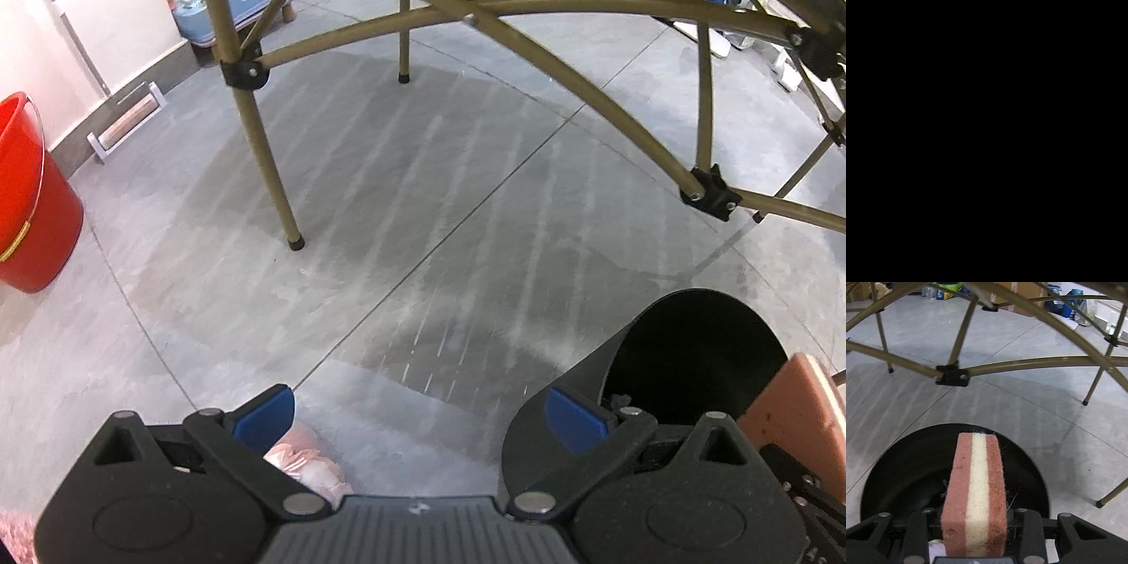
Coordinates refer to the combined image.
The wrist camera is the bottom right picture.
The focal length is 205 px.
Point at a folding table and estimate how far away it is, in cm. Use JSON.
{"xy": [952, 373], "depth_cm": 26.5}
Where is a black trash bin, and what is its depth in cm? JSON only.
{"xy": [908, 472], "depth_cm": 29.0}
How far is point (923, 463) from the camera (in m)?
0.304
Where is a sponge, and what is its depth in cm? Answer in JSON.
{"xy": [976, 493], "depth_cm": 9.6}
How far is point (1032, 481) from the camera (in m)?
0.248
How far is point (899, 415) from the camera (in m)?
0.641
